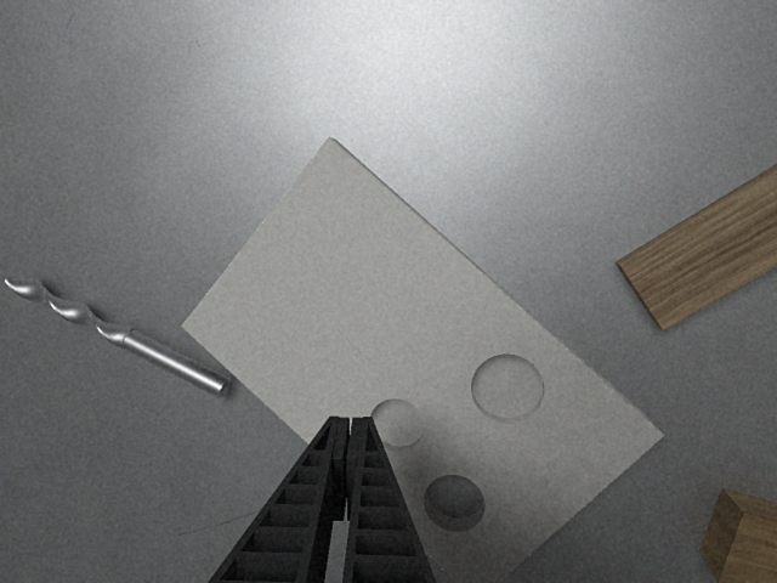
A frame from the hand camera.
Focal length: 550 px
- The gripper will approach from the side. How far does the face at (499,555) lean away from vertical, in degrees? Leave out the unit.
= 90
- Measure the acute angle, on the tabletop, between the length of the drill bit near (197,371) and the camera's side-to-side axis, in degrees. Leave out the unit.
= 24
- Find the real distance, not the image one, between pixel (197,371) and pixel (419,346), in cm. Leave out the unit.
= 7.8
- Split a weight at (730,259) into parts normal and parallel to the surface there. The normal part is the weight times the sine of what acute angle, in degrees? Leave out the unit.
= 90
